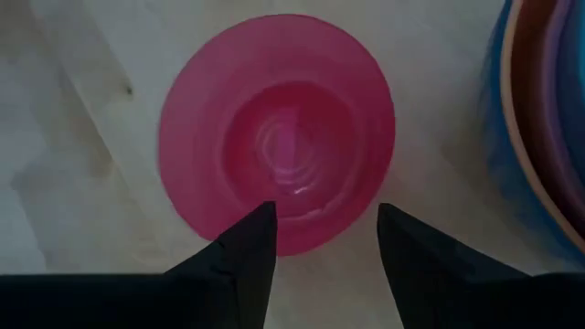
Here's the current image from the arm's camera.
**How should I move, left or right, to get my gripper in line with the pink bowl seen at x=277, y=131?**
left

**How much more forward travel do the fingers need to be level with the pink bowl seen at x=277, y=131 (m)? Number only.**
0.084

